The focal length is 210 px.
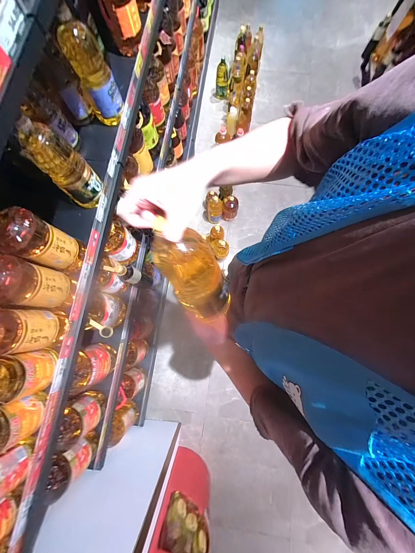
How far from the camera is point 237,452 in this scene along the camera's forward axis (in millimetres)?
1374

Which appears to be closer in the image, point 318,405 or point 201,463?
point 318,405

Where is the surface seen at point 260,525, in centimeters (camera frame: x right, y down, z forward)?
(32.3, 150.7, 127.5)

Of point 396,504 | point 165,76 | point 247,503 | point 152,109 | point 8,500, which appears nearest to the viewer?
point 396,504

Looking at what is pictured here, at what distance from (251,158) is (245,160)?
0.013m

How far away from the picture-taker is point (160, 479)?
1131mm

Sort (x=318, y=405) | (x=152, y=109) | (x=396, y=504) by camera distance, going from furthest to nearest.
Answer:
(x=152, y=109) → (x=318, y=405) → (x=396, y=504)

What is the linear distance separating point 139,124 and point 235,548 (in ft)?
7.534

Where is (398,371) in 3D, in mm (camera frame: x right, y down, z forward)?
(154, 77, 170)

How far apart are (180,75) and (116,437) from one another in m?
2.146

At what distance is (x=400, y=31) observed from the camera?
4.751ft

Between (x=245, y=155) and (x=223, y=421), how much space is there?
154.4cm

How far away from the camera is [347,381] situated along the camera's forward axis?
0.679 ft

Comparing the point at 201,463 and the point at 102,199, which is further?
the point at 201,463

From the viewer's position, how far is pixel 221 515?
1.236m

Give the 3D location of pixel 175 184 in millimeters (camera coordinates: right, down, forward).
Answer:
(-46, -133, 303)

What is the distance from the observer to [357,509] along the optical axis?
0.184 m

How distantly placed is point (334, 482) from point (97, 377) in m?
0.841

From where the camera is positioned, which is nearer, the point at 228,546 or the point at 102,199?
the point at 102,199

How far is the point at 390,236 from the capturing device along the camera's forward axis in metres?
0.183

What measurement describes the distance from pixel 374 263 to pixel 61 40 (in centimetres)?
92.8

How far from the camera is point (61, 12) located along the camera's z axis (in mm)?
530

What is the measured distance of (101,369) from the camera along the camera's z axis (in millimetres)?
833
